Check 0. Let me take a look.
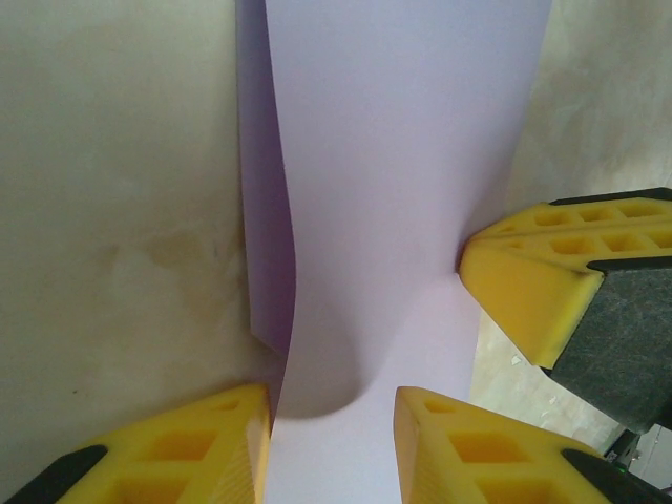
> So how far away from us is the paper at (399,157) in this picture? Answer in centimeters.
10.6 cm
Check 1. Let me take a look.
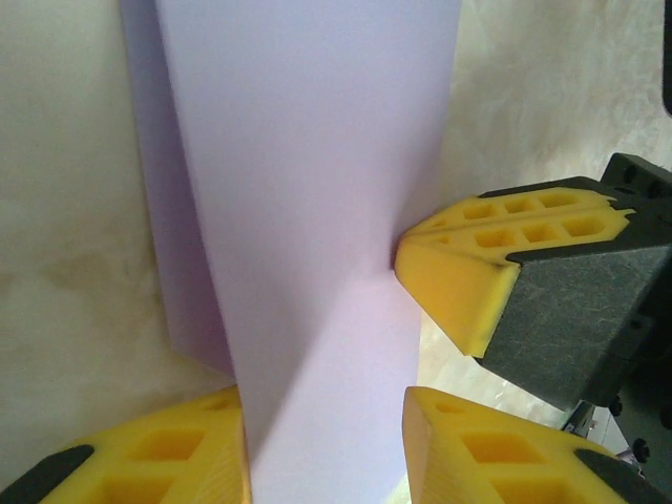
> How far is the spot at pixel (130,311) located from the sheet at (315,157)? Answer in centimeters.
5.4 cm
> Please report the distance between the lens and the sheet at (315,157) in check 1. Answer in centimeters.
10.1 cm
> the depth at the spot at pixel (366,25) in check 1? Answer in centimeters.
10.3 cm
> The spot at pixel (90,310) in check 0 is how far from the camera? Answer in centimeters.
6.9 cm
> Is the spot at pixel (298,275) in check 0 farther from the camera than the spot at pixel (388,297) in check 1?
no
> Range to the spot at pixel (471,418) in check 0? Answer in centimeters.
7.4 cm
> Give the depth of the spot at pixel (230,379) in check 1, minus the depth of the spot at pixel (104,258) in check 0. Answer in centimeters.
3.5 cm
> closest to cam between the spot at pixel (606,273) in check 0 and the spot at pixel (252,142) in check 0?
the spot at pixel (252,142) in check 0
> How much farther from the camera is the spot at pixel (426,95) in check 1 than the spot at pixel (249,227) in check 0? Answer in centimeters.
4.5 cm
